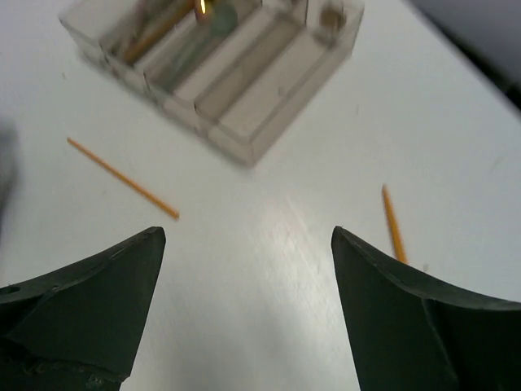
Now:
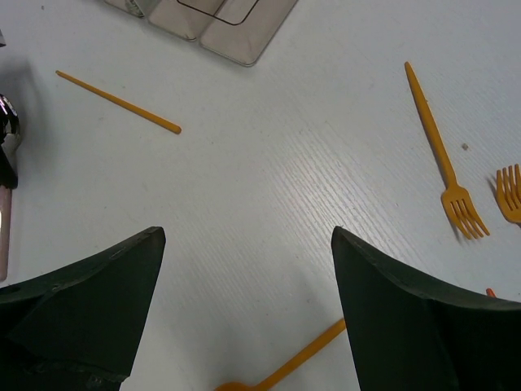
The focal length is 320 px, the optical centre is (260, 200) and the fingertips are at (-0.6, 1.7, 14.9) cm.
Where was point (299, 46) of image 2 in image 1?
[295, 157]
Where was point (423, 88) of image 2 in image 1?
[395, 213]
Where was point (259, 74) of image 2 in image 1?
[257, 177]
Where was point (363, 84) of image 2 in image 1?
[346, 199]
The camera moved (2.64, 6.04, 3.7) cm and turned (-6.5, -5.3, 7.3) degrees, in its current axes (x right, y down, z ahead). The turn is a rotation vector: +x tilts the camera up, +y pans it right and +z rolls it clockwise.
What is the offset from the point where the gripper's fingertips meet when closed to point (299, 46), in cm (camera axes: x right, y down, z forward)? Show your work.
Match in image 1: (295, 157)
Lens distortion: small
With the camera's turn undone = (295, 157) rotated by (6.5, 5.3, -7.3) degrees = (318, 112)
Disparity in y = 112 - 46 = 66 px
Pixels from centre = 112 - 200 = -88 px
Depth = (focal length * move down - pixels from centre * move ahead) / disparity = (320 * 6.04 - (-88) * 3.7) / 66 = (1932.8 - (-325.6)) / 66 = 2258.4 / 66 = 34.2 cm
Right of the camera = (x - centre x) * depth / focal length = (299 - 260) * 34.2 / 320 = 4.2 cm
Down from the camera = (y - centre y) * depth / focal length = (46 - 200) * 34.2 / 320 = -16.5 cm
Offset = (right, down, depth) - fingertips = (4.2, -16.5, 34.2) - (-0.6, 1.7, 14.9) = (4.8, -18.2, 19.3) cm
Between the fingers? no
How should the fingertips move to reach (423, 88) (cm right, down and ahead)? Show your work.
Match in image 1: (395, 213)
Lens distortion: small
With the camera's turn undone = (395, 213) rotated by (6.5, 5.3, -7.3) degrees = (430, 156)
Disparity in y = 156 - 88 = 68 px
Pixels from centre = 156 - 200 = -44 px
Depth = (focal length * move down - pixels from centre * move ahead) / disparity = (320 * 6.04 - (-44) * 3.7) / 68 = (1932.8 - (-162.8)) / 68 = 2095.6 / 68 = 30.8 cm
Right of the camera ~ 15.9 cm
Down from the camera ~ -10.9 cm
Offset = (right, down, depth) - fingertips = (15.9, -10.9, 30.8) - (-0.6, 1.7, 14.9) = (16.5, -12.6, 15.9) cm
Between the fingers? no
